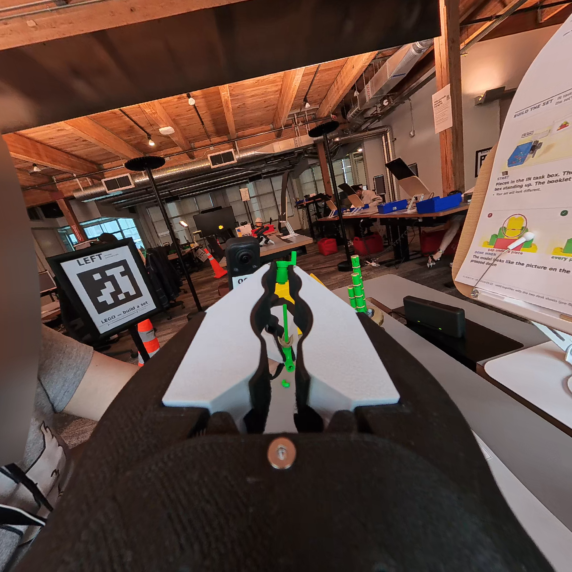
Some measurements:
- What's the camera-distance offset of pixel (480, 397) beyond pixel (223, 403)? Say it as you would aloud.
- twenty-eight centimetres
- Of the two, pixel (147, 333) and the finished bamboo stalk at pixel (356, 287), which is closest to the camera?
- the finished bamboo stalk at pixel (356, 287)
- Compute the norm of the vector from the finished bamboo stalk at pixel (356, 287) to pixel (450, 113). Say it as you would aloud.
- three hundred fifty-one centimetres
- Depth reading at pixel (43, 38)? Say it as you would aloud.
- two hundred fourteen centimetres
